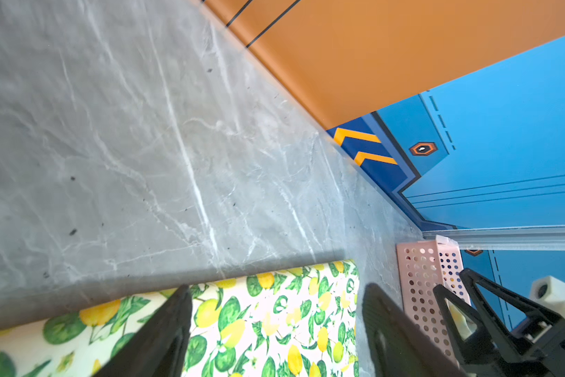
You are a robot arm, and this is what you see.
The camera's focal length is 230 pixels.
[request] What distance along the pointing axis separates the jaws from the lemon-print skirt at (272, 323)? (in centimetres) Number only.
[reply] 7.6
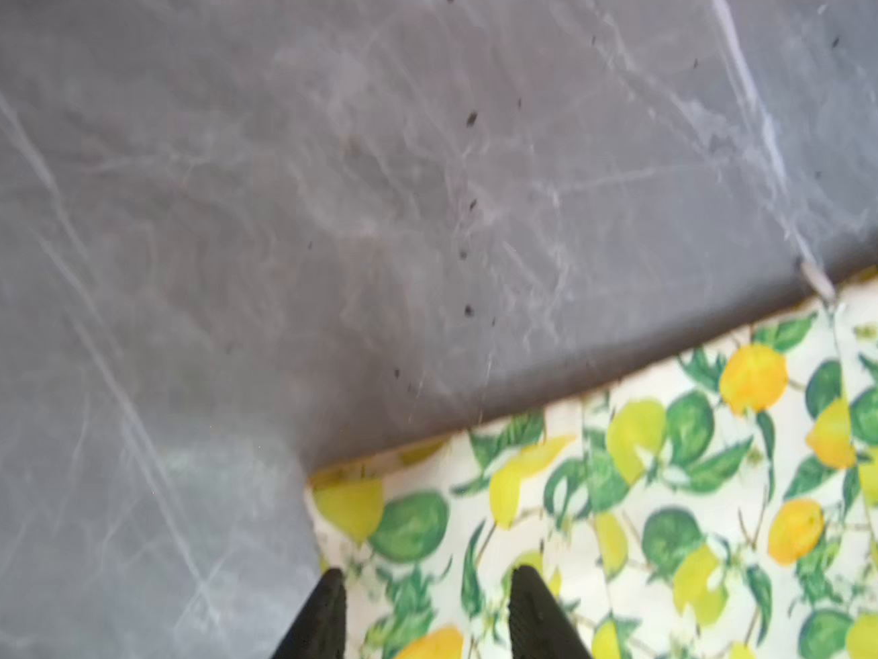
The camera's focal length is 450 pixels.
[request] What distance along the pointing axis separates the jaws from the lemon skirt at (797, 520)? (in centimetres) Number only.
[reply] 4.8
